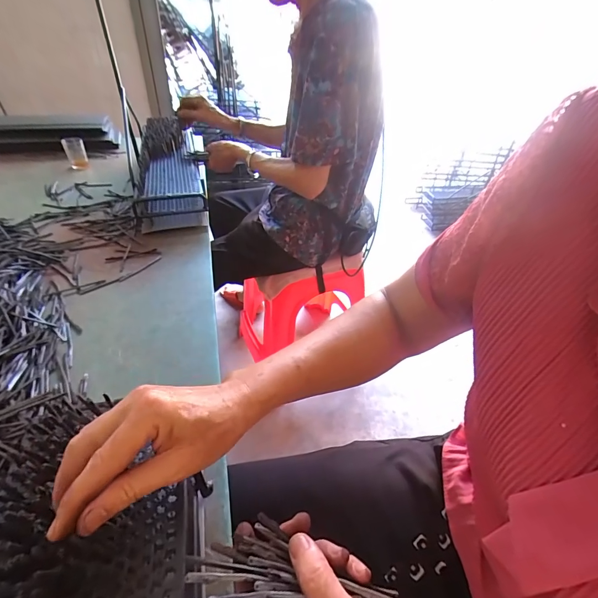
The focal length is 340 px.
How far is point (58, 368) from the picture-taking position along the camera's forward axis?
1.525 feet

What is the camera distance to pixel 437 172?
244.1cm

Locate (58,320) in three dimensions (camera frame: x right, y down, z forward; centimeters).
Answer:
(-37.9, 3.4, 54.0)

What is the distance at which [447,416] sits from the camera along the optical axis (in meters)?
1.12

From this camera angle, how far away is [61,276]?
0.64 metres

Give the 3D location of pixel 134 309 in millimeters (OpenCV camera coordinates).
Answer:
(-279, 18, 580)

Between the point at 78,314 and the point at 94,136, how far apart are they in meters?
0.95

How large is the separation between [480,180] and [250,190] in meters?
1.77

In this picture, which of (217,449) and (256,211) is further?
(256,211)

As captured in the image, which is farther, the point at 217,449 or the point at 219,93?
the point at 219,93

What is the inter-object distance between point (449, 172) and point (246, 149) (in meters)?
2.12

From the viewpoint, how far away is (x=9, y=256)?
2.054ft

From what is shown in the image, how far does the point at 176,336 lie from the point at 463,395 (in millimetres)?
979

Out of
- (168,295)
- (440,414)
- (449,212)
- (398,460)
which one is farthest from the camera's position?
(449,212)

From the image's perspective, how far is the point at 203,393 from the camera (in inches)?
10.07

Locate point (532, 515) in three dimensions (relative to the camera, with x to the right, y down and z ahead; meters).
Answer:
(0.144, 0.134, 0.211)

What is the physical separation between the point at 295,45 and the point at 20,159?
1011 mm

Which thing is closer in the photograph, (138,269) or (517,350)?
(517,350)

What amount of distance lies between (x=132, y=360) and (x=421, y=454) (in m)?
0.41

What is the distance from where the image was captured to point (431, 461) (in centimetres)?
39.9

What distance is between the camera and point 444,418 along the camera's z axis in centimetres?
111.7

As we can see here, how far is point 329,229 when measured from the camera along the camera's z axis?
33.40 inches

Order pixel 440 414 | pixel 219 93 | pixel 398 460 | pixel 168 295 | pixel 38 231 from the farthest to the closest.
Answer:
1. pixel 219 93
2. pixel 440 414
3. pixel 38 231
4. pixel 168 295
5. pixel 398 460
